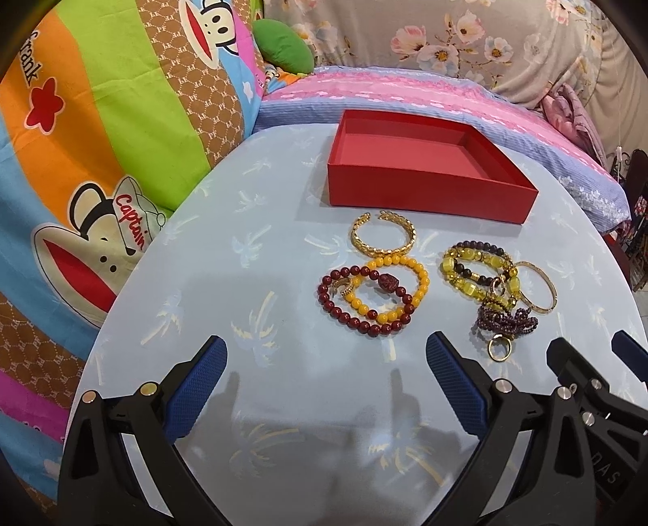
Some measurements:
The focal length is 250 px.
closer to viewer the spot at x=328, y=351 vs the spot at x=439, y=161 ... the spot at x=328, y=351
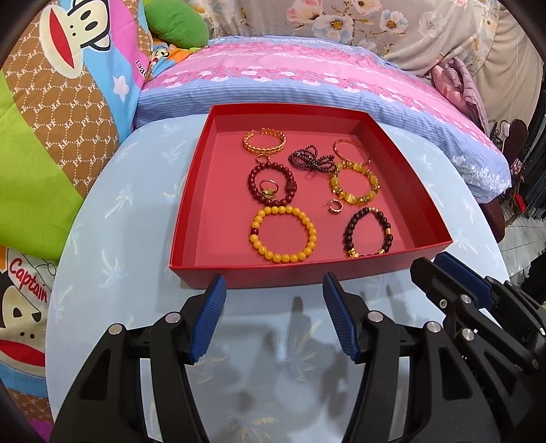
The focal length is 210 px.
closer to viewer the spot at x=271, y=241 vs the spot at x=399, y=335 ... the spot at x=399, y=335
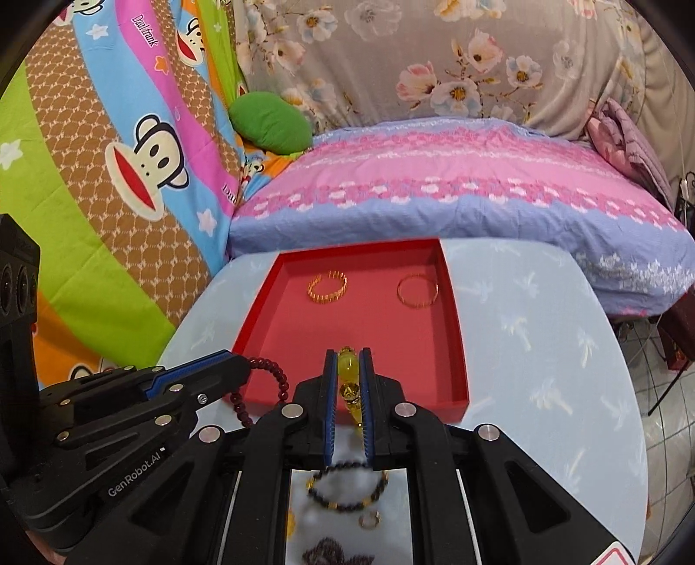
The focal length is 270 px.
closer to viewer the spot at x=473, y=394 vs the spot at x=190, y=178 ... the spot at x=473, y=394
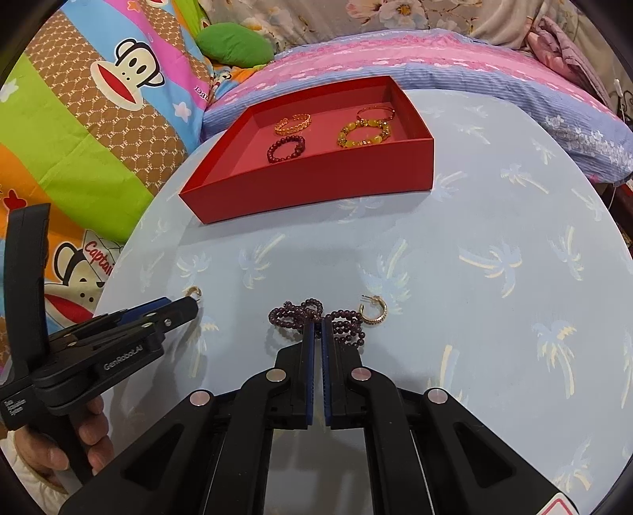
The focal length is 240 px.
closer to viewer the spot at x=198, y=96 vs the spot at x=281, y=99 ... the spot at x=281, y=99
